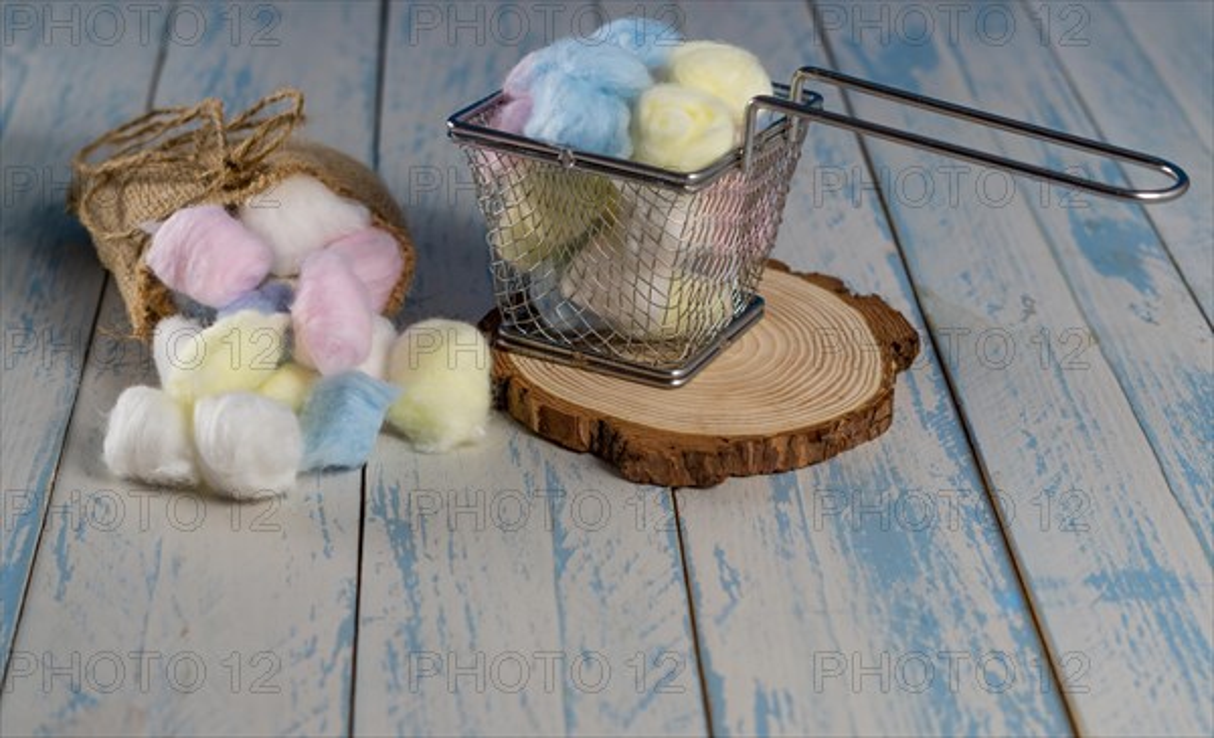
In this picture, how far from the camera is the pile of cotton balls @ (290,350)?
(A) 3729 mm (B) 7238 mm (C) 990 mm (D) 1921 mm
C
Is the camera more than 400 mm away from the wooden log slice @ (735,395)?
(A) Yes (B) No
A
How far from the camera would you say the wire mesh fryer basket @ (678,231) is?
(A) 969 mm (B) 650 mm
A
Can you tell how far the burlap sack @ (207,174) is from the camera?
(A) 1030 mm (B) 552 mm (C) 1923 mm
A
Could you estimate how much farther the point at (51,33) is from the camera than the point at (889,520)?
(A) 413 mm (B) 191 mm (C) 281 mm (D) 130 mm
A
